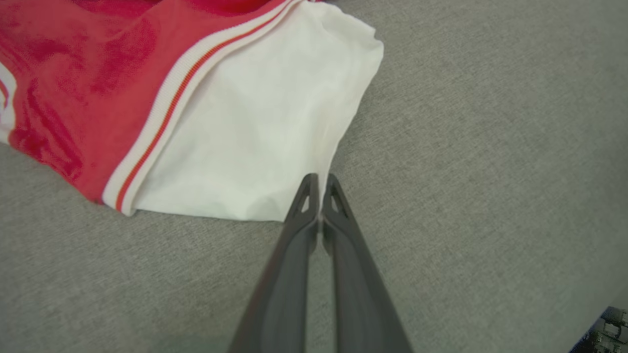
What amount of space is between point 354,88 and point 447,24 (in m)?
0.12

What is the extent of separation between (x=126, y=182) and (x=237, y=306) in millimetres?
82

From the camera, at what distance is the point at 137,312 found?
11.2 centimetres

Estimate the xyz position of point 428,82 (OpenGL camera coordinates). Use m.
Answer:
(0.075, 0.061, -0.158)

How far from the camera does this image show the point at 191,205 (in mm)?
124

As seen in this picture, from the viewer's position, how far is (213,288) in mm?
117

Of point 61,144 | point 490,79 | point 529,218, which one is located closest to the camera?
point 61,144

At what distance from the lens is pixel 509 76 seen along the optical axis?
0.17 meters

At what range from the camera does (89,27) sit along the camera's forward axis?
0.416 ft

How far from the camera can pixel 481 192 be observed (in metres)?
0.14

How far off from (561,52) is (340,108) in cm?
20.0

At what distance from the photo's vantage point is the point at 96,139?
123 millimetres

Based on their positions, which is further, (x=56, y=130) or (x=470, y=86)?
(x=470, y=86)

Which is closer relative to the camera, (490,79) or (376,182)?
(376,182)

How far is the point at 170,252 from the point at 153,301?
2.3cm

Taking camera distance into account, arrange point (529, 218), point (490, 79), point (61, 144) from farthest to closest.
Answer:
1. point (490, 79)
2. point (529, 218)
3. point (61, 144)

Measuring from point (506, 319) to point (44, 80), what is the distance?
11.14 inches

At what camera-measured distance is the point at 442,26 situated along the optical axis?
17.4cm

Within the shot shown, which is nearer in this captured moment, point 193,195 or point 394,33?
point 193,195

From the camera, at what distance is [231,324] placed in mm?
115

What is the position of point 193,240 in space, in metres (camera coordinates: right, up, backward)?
(-0.060, -0.032, -0.122)

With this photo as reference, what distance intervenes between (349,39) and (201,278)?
0.14 metres

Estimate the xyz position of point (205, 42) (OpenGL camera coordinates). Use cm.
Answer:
(-5.5, 6.8, -12.0)
